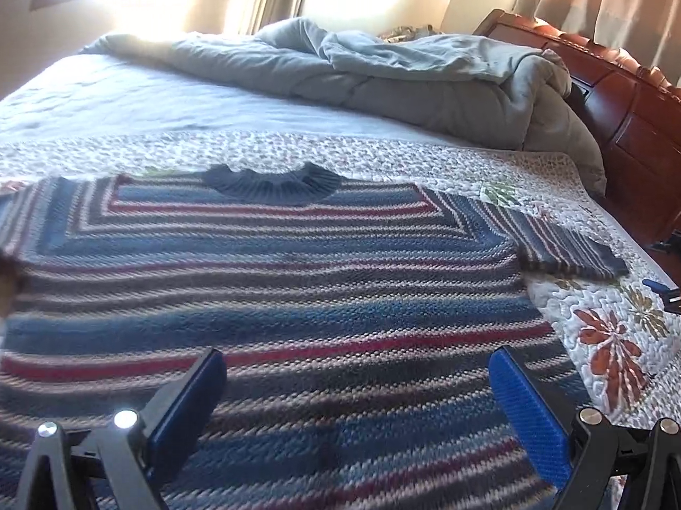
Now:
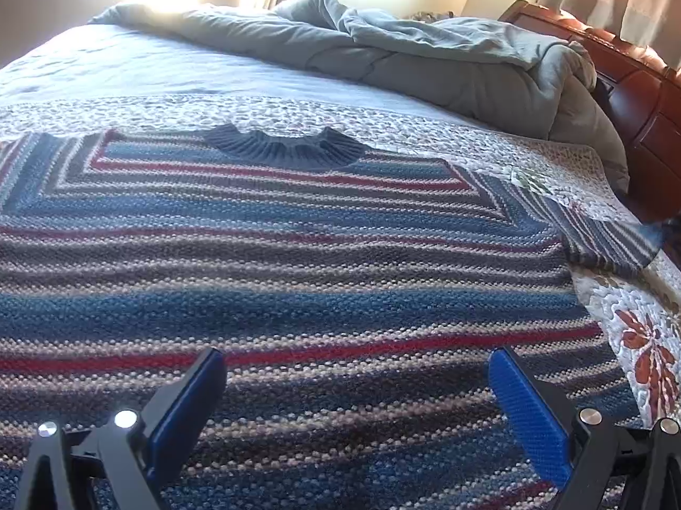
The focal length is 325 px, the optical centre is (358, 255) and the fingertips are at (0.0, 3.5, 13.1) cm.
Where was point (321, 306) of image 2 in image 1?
[303, 319]
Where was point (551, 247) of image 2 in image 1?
[506, 259]
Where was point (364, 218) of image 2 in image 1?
[338, 245]
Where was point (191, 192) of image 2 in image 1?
[196, 231]
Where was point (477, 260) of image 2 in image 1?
[435, 275]
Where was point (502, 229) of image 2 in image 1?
[462, 245]
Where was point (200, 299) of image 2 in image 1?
[213, 317]
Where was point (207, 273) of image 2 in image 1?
[216, 298]
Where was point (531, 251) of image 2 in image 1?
[487, 263]
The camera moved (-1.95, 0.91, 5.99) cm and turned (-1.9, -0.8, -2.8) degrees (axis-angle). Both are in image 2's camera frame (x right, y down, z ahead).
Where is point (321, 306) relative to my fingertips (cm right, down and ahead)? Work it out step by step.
In image 1: (303, 319)
Lens distortion: too large to triangulate
Depth by eye ≈ 18.3 cm
Right of the camera = (x - centre x) × depth / focal length = (321 - 358) × 18.3 / 325 = -2.1 cm
Down from the camera = (y - centre y) × depth / focal length = (306 - 255) × 18.3 / 325 = 2.9 cm
Offset = (right, down, depth) - fingertips = (-2.1, 2.9, 18.3) - (0.0, 3.5, 13.1) = (-2.1, -0.6, 5.2) cm
Would closing now pinch that exact spot? no
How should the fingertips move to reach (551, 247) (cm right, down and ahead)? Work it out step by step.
In image 1: (506, 259)
Lens distortion: too large to triangulate
Depth by eye ≈ 29.9 cm
Right of the camera ≈ 20.3 cm
Down from the camera ≈ -0.8 cm
Offset = (right, down, depth) - fingertips = (20.3, -0.8, 29.9) - (0.0, 3.5, 13.1) = (20.3, -4.3, 16.8) cm
Would closing now pinch that exact spot? no
